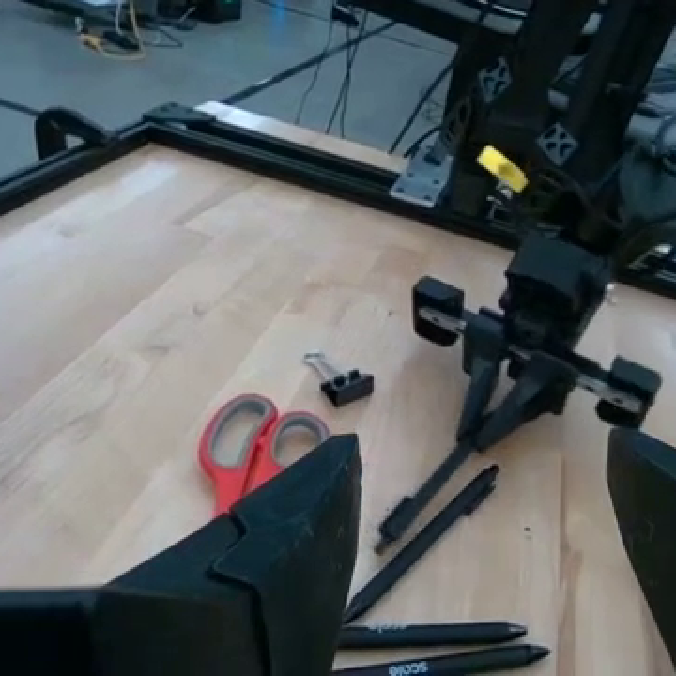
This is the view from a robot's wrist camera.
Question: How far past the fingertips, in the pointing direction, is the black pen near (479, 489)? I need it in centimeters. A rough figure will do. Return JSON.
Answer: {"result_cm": 22}

